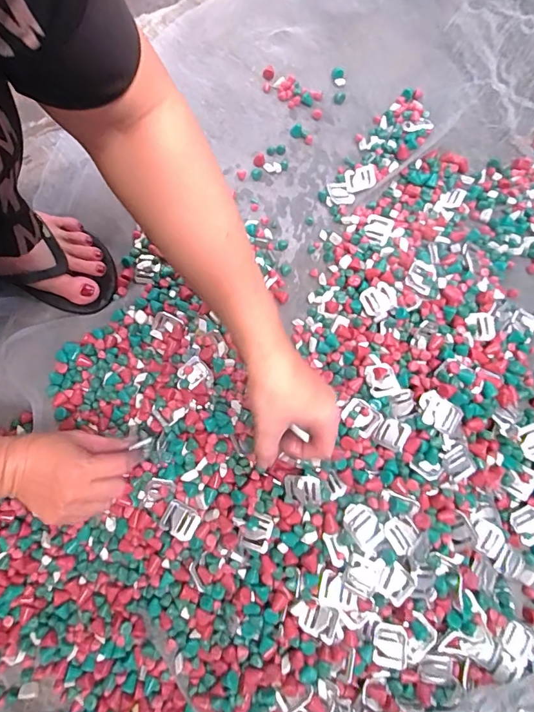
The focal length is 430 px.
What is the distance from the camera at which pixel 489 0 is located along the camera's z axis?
1.868 ft

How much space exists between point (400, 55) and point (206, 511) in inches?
24.08

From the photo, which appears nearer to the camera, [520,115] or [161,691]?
[161,691]

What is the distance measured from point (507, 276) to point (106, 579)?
56.3cm

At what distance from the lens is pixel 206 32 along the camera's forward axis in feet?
1.73

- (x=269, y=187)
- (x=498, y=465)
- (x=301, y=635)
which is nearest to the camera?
(x=301, y=635)

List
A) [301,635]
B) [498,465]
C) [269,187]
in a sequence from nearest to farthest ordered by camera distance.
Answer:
[301,635] → [498,465] → [269,187]

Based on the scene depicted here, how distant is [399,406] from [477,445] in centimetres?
8.6

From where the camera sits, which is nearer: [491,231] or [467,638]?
[467,638]

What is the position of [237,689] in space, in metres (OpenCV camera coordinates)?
(-0.029, 0.309, 0.413)

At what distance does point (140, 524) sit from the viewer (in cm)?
44.2

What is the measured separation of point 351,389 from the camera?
1.540 feet

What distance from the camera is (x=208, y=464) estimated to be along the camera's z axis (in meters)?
0.44

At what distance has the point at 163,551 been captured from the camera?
0.44 m

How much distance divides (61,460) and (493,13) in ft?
2.45

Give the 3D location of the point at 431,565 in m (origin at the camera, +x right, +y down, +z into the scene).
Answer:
(0.155, 0.199, 0.431)

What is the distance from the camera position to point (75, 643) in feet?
1.42

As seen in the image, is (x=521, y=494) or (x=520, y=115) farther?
(x=520, y=115)

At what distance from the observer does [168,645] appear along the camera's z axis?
1.417 ft

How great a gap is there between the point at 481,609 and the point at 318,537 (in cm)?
17.6

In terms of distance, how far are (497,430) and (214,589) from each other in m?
0.34

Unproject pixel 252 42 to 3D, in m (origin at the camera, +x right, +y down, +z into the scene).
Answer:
(-0.020, -0.405, 0.539)

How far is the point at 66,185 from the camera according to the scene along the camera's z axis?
499 millimetres
